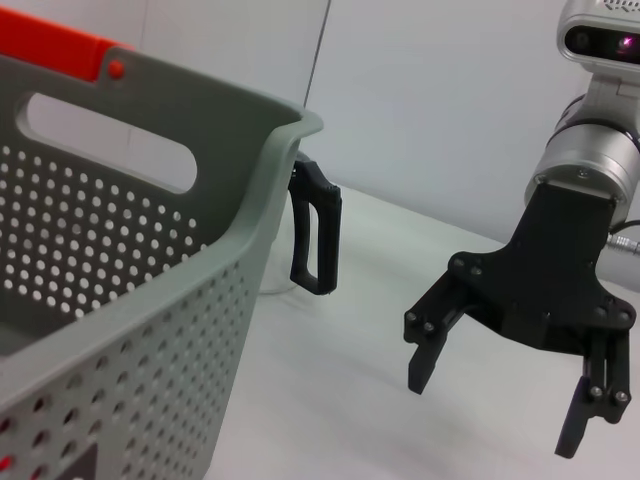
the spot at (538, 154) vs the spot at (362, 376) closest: spot at (362, 376)
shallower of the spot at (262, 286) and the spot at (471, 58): spot at (262, 286)
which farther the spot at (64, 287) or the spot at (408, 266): spot at (408, 266)
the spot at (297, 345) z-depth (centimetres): 46.0
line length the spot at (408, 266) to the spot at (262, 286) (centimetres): 20.5
